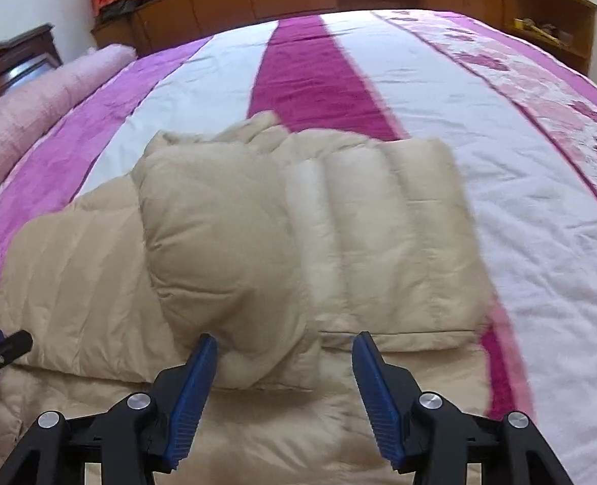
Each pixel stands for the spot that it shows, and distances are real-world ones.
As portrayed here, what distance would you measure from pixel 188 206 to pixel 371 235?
10.8cm

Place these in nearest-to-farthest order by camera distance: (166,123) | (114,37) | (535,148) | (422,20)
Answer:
1. (535,148)
2. (166,123)
3. (422,20)
4. (114,37)

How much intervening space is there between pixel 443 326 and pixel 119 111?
30.60 inches

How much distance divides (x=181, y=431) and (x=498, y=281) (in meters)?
0.216

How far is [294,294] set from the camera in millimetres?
144

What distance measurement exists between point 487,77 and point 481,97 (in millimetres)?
123

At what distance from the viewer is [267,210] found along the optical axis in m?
0.157

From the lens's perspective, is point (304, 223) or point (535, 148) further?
point (535, 148)

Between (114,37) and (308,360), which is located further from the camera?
(114,37)

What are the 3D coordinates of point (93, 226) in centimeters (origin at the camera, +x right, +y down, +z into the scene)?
(-17.6, -1.6, 23.0)

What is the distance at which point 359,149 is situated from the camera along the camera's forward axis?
0.239m

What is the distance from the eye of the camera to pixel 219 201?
0.136 m

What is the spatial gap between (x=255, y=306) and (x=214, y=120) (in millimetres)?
389

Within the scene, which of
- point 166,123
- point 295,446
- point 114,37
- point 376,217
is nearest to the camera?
point 295,446

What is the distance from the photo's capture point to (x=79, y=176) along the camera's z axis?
433 millimetres

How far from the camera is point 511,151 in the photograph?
28.1cm

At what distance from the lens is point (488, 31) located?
748mm

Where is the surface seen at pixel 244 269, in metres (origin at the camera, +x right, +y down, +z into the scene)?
(-0.022, 0.011, 0.126)

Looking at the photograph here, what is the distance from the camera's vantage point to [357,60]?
1.749 ft

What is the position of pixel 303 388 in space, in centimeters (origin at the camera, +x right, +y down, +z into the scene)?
(0.3, 7.2, 14.4)

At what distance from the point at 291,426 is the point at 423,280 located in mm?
106

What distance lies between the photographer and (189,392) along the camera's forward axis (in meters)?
0.081

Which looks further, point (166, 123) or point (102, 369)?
point (166, 123)
